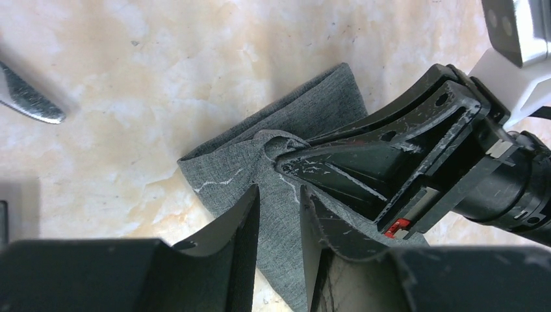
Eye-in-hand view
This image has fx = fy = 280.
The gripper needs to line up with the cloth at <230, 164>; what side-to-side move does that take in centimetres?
3.4 left
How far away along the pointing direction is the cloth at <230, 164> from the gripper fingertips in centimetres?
3.7
